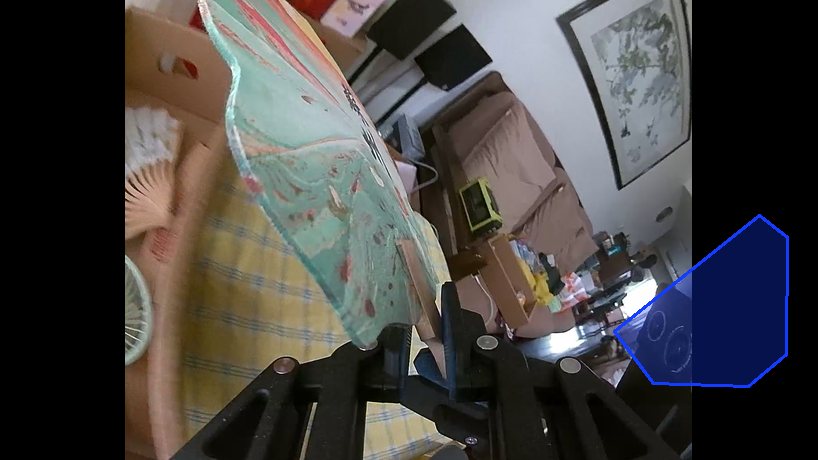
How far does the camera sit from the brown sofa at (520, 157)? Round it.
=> 103 cm
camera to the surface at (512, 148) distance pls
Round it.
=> 98 cm
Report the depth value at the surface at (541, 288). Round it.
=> 125 cm
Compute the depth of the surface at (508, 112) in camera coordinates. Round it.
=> 94 cm
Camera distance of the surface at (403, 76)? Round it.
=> 95 cm
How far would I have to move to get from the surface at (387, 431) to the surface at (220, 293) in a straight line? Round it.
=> 23 cm
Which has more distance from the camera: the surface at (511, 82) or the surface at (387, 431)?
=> the surface at (511, 82)
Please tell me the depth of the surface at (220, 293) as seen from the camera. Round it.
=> 20 cm
